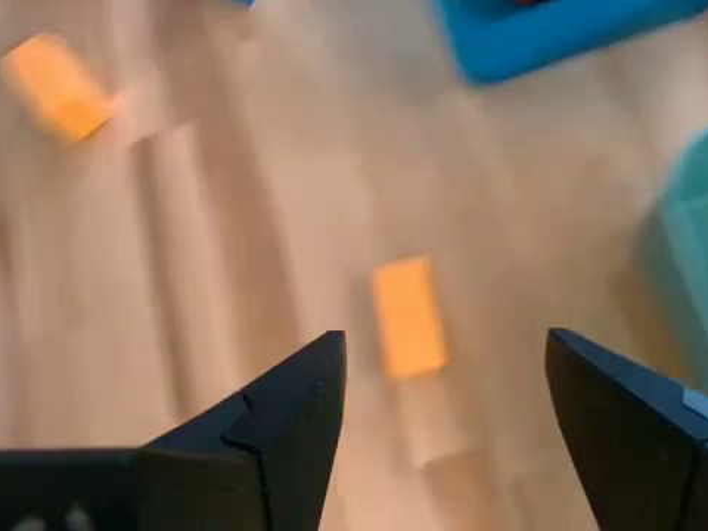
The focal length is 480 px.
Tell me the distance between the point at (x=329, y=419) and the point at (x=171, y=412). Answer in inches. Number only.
9.2
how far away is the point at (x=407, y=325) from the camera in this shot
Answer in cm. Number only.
26.0
